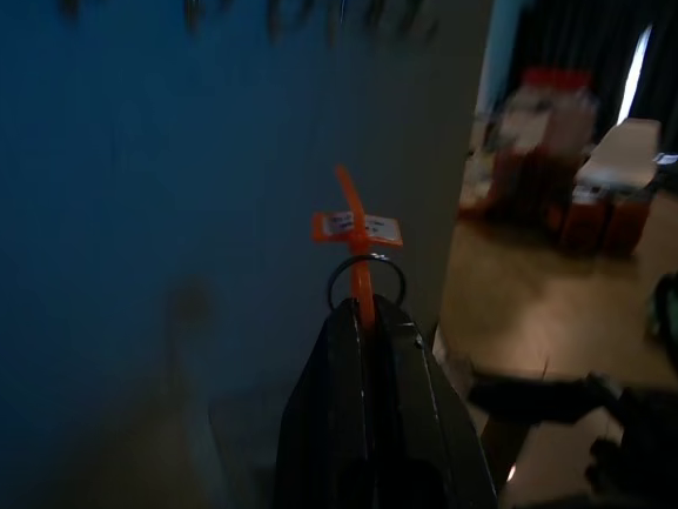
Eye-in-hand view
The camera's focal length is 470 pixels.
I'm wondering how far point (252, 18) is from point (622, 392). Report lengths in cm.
around 25.0 centimeters
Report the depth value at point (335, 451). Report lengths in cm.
around 6.6 centimeters
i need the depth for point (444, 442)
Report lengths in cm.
around 6.7 centimeters
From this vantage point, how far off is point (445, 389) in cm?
around 7.5 centimeters
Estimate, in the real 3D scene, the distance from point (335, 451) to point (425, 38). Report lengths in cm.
around 31.2 centimeters
